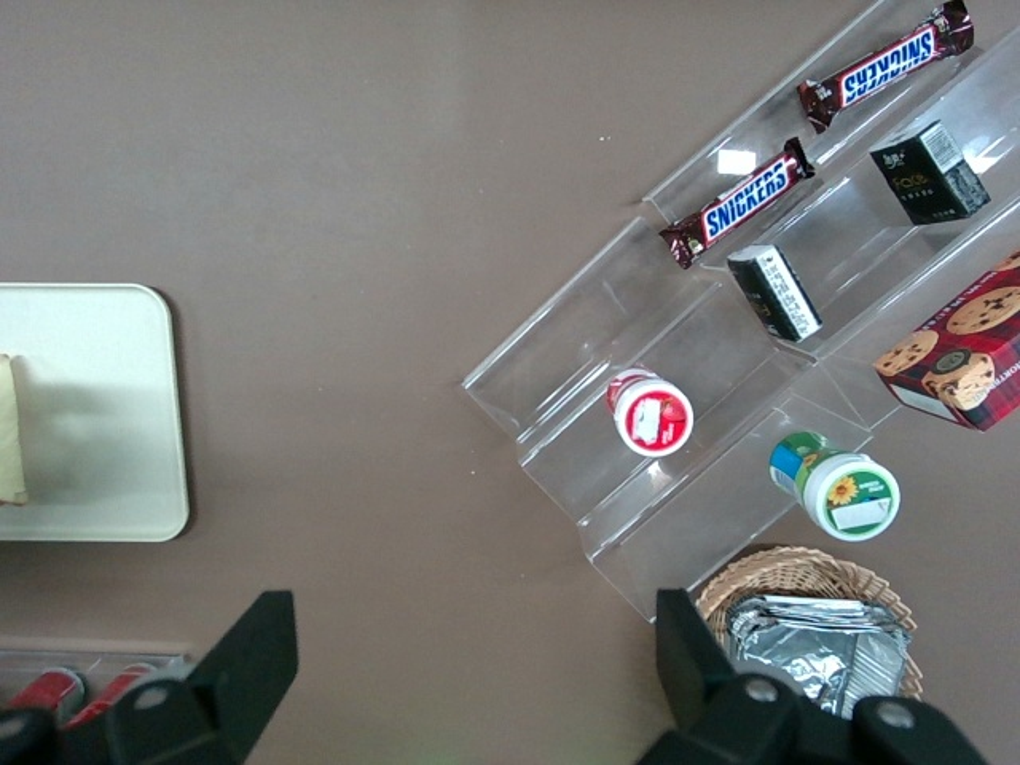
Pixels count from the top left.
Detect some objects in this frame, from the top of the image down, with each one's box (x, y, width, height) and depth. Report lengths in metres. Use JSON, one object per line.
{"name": "clear plastic organizer", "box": [464, 32, 556, 586], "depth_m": 0.536}
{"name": "brown chocolate bar", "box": [660, 137, 154, 132], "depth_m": 0.505}
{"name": "clear plastic bin", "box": [464, 220, 248, 231], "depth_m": 0.593}
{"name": "small black box", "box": [727, 245, 95, 98], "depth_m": 0.427}
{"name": "white red small jar", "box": [607, 368, 86, 89], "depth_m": 0.404}
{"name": "clear plastic bin", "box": [580, 394, 290, 224], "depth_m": 0.539}
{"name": "white green plastic jar", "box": [770, 432, 130, 110], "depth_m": 0.373}
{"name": "round wicker basket", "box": [696, 547, 227, 151], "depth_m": 0.599}

